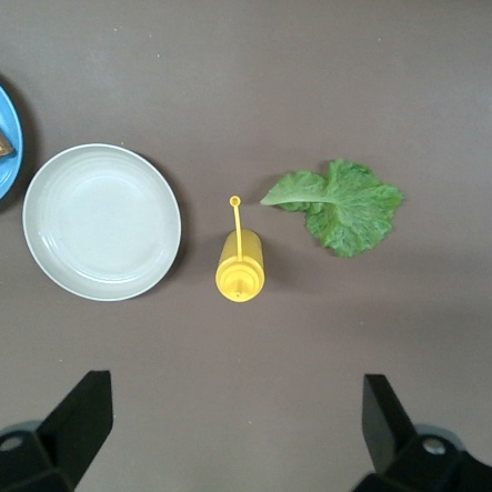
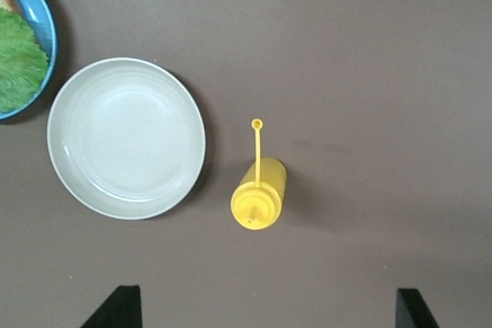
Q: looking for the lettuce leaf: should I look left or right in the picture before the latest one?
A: Right
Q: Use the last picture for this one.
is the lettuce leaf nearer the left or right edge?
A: Left
